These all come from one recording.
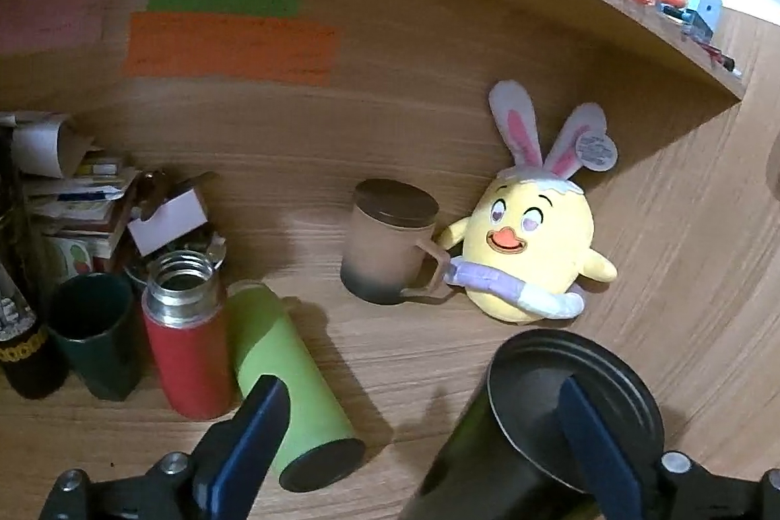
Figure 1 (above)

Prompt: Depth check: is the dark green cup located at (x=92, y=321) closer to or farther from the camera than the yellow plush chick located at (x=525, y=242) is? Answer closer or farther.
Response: Closer

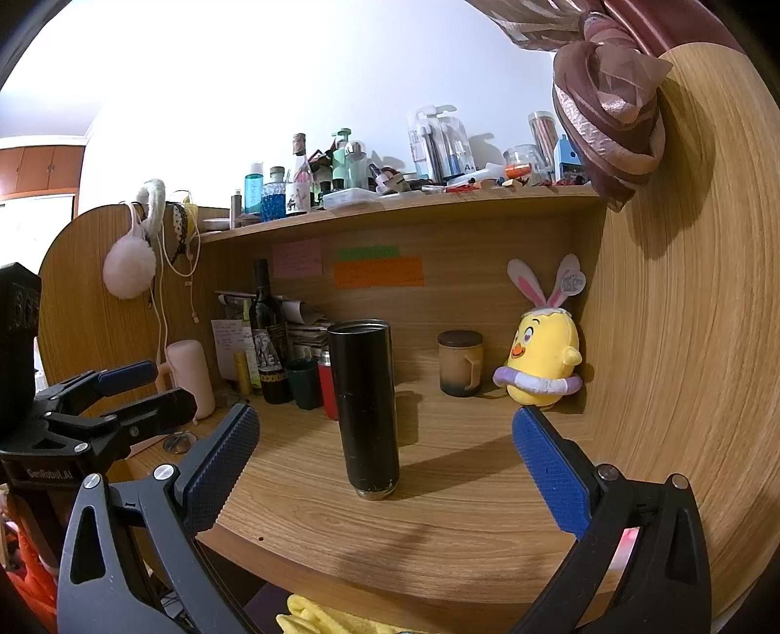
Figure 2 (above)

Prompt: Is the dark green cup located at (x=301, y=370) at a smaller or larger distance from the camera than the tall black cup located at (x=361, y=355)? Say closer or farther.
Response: Farther

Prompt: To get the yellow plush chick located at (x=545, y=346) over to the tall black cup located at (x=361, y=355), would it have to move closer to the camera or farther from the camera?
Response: Closer

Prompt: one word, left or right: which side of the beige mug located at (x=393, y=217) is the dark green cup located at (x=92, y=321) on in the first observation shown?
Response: Left

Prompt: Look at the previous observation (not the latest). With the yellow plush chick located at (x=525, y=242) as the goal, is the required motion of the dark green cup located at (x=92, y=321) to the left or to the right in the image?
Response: Right

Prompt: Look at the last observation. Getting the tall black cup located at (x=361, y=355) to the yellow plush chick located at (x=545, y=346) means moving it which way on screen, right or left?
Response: Right

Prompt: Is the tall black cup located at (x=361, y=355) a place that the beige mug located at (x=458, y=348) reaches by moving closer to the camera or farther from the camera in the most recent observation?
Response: Closer

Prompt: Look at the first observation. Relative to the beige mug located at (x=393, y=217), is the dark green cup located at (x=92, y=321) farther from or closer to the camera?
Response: Closer

